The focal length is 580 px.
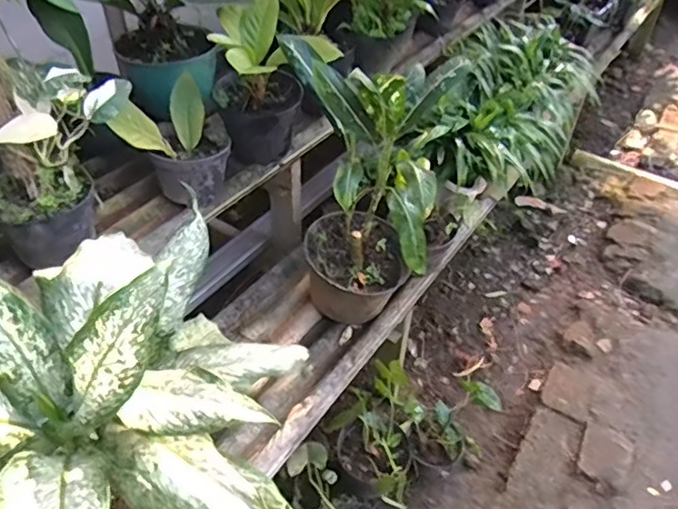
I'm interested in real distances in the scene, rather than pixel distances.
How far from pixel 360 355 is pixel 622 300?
1.277 metres

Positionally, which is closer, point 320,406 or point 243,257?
point 320,406

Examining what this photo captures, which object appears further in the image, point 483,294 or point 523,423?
point 483,294

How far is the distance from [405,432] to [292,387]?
46.4cm

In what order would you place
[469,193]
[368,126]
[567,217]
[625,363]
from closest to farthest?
[368,126], [469,193], [625,363], [567,217]

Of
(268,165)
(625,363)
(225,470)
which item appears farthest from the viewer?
(625,363)

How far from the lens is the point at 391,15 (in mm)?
1646

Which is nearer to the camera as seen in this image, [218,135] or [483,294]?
[218,135]

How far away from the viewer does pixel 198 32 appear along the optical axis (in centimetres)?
144.6

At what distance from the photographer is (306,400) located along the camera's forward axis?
1216mm

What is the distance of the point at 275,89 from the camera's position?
4.265 feet

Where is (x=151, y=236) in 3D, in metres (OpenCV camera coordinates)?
(-0.371, -0.035, 1.144)

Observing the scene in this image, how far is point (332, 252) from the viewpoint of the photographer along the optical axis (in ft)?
4.476

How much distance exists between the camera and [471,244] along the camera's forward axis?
241.3 cm

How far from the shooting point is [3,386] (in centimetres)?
62.0

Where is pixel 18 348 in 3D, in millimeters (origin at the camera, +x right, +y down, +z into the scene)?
(-346, 102, 626)

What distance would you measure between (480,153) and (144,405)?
3.713ft

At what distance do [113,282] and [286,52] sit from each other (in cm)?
66.5

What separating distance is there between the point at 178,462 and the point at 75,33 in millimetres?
1016

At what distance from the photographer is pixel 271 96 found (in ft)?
4.015

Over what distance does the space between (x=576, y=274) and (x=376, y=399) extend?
104.4 centimetres

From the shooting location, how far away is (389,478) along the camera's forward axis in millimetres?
1349

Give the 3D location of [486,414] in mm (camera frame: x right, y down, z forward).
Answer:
(443, 479, 1739)
